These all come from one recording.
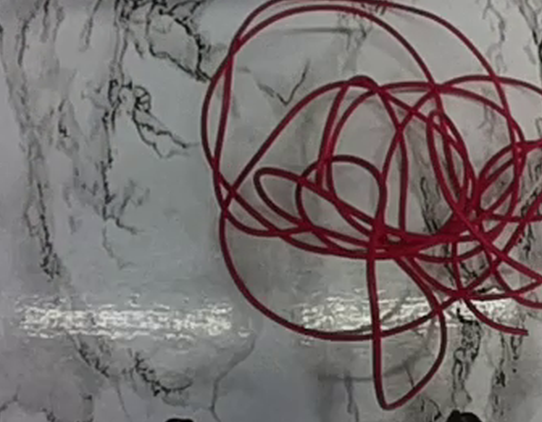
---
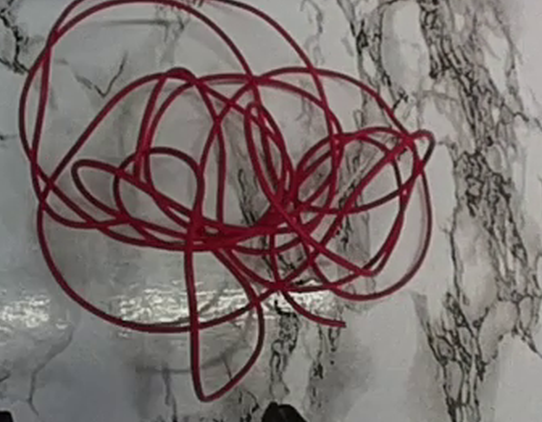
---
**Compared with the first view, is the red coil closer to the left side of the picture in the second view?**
yes

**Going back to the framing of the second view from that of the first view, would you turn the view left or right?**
right

